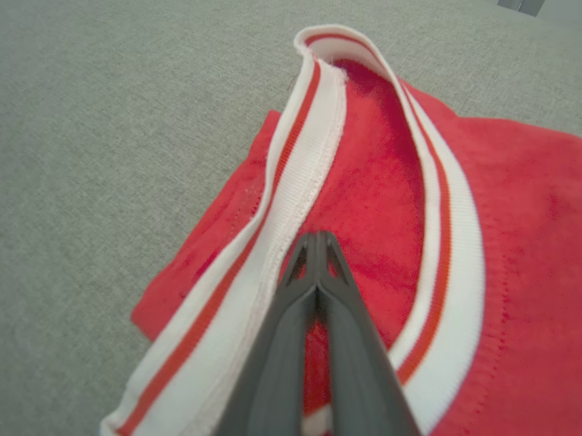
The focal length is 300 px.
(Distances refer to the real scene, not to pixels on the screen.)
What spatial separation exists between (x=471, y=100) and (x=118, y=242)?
18.7 centimetres

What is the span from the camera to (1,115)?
0.175 metres

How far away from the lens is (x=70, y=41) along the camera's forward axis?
0.690ft

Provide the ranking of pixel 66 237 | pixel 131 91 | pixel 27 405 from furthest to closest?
pixel 131 91
pixel 66 237
pixel 27 405

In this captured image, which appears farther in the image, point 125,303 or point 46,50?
point 46,50

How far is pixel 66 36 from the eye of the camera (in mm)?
215

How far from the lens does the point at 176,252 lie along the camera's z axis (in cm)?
11.9

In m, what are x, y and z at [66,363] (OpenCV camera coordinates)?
(-0.080, 0.052, 0.108)

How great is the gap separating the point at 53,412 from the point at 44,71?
0.658ft

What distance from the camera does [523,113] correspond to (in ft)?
0.493

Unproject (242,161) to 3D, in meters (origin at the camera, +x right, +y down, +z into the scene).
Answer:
(-0.022, -0.026, 0.137)

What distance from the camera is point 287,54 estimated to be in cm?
18.5

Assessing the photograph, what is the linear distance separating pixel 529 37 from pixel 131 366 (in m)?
0.318

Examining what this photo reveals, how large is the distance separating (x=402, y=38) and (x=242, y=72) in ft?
0.371

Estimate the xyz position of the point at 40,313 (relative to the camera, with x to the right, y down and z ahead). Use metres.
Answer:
(-0.097, 0.037, 0.117)

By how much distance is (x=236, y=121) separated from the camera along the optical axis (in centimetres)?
15.2

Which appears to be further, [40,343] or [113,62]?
[113,62]

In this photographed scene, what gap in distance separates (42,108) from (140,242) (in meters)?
0.121

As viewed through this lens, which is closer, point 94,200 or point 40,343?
point 40,343

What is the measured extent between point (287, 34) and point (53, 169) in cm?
16.1

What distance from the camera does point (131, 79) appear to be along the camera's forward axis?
179mm

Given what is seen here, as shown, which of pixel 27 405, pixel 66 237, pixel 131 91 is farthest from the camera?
pixel 131 91

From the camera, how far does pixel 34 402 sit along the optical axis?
105mm
